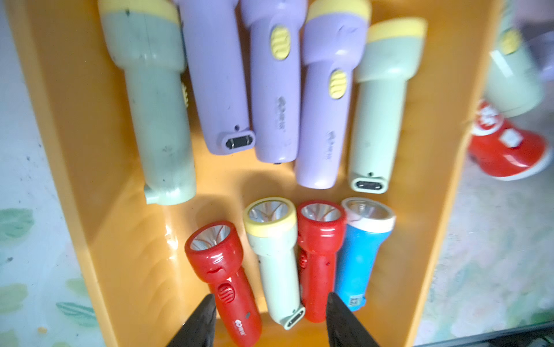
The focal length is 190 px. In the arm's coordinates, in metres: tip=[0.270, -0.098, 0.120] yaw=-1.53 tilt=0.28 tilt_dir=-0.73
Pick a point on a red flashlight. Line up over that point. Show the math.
Red flashlight: at (322, 216)
Where the gripper would land: (256, 234)
Offset right in the picture ≈ 0.060 m
Offset up in the picture ≈ 0.004 m
Picture right, in the arm's axes = (cos(yaw), sin(yaw)) = (cos(-1.53), sin(-1.53)) = (0.041, -0.999)
Picture up, in the arm's axes = (-sin(yaw), cos(yaw)) = (0.999, 0.041)
Move = offset right × picture right + offset up × picture up = 0.060 × (0.041, -0.999) + 0.004 × (0.999, 0.041) = (0.006, -0.060) m
New position = tip + move = (0.270, -0.098) + (0.006, -0.060) = (0.276, -0.158) m
Length of the move = √(0.006² + (-0.060)²) = 0.060 m
Lined up to begin with (within 0.02 m)? 0.060 ≥ 0.02, so no
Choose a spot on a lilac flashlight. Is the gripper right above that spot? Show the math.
Lilac flashlight: at (337, 22)
Where the gripper would land: (256, 234)
Offset right in the picture ≈ 0.057 m
Offset up in the picture ≈ 0.136 m
Picture right, in the arm's axes = (cos(yaw), sin(yaw)) = (cos(-1.53), sin(-1.53)) = (0.041, -0.999)
Picture up, in the arm's axes = (-sin(yaw), cos(yaw)) = (0.999, 0.041)
Move = offset right × picture right + offset up × picture up = 0.057 × (0.041, -0.999) + 0.136 × (0.999, 0.041) = (0.138, -0.051) m
New position = tip + move = (0.270, -0.098) + (0.138, -0.051) = (0.408, -0.149) m
Length of the move = √(0.138² + (-0.051)²) = 0.147 m
Lined up (within 0.02 m)? 0.147 ≥ 0.02, so no
